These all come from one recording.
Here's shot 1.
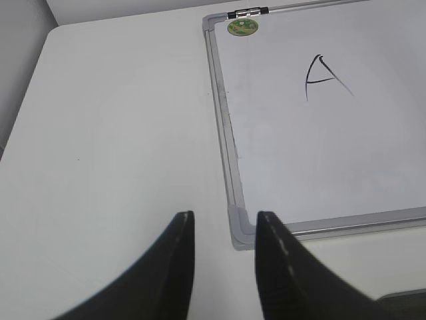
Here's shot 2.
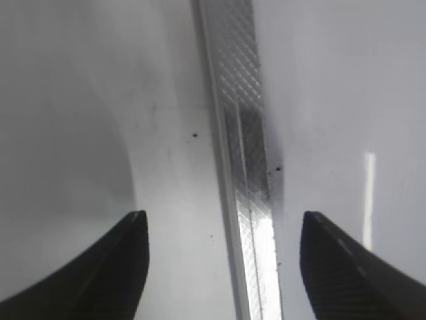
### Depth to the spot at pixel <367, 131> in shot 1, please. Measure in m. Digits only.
0.425

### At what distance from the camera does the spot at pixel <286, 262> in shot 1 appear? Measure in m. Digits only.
0.084

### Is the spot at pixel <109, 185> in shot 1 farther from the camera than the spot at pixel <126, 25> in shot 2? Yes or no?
Yes.

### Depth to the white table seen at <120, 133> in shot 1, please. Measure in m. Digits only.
0.468

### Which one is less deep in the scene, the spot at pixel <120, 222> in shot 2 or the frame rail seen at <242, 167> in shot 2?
spot at pixel <120, 222> in shot 2

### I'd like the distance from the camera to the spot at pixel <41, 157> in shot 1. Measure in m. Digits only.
0.454

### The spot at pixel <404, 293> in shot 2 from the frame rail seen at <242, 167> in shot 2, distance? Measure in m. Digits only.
0.078

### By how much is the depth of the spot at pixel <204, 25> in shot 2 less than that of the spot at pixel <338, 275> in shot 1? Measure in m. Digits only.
0.201

